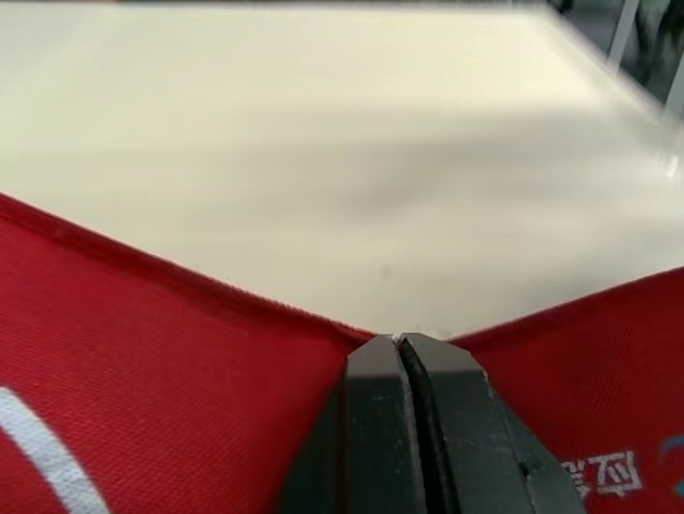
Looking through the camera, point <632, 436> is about 0.083 metres away.
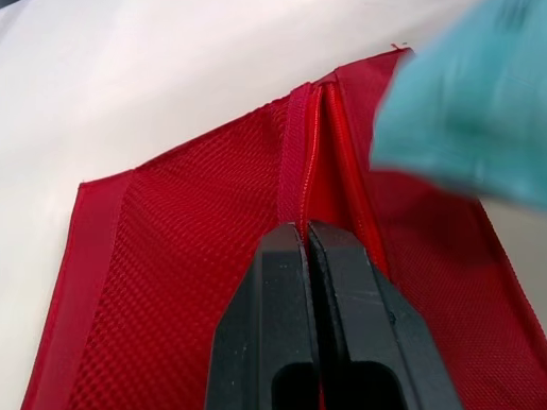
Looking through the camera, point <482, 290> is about 0.111 metres away.
